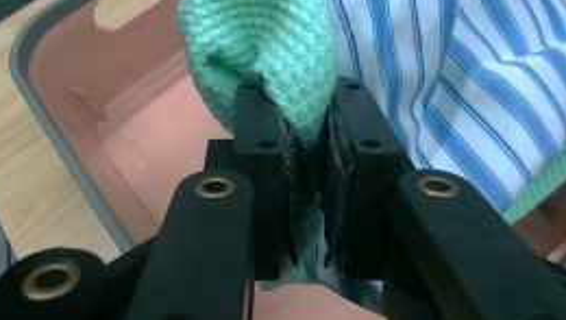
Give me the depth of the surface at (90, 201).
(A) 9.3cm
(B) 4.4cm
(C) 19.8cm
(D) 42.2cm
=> (C)
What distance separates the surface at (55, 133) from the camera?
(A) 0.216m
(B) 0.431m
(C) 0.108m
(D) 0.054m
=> (A)
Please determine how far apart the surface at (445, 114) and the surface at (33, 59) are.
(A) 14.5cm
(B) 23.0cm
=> (B)
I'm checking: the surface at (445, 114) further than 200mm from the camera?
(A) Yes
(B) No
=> (B)
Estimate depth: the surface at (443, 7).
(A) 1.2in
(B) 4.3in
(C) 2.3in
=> (B)
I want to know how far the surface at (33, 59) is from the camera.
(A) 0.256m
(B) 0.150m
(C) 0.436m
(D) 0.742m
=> (A)
